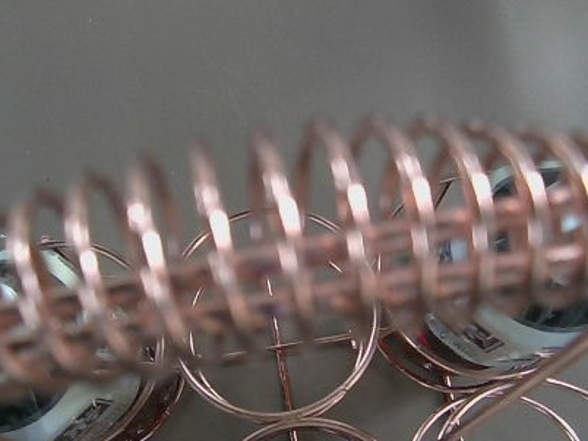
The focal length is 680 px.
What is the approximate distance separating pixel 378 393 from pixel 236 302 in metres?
0.274

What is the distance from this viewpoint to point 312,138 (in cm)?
41.5

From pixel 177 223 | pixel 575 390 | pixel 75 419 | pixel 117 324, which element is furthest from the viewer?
pixel 177 223

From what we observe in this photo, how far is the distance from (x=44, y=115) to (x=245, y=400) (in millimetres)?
213

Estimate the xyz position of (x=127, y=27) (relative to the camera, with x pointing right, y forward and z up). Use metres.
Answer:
(-0.106, 0.442, 0.123)

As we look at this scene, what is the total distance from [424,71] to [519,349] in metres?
0.245

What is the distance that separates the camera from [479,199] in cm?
13.4

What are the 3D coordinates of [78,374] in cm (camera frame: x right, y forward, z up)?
(-3.8, 11.7, -2.7)

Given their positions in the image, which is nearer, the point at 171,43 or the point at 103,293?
the point at 103,293

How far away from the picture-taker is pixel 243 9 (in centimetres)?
44.7

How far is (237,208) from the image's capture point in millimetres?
401

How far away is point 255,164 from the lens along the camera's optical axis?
1.348 ft

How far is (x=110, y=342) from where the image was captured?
0.365ft

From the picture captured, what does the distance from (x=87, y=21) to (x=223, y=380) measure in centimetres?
24.6

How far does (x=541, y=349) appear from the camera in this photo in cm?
22.8

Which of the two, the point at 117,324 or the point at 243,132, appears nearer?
the point at 117,324

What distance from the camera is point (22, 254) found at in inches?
5.29

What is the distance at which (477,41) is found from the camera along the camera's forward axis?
0.439m

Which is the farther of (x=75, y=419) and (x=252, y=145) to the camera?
(x=252, y=145)

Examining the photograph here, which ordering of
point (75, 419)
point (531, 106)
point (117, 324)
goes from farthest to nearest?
1. point (531, 106)
2. point (75, 419)
3. point (117, 324)

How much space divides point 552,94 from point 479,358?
228 millimetres

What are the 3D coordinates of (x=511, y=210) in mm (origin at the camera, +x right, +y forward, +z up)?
(43, 134, 2)

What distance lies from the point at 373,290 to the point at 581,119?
0.353m
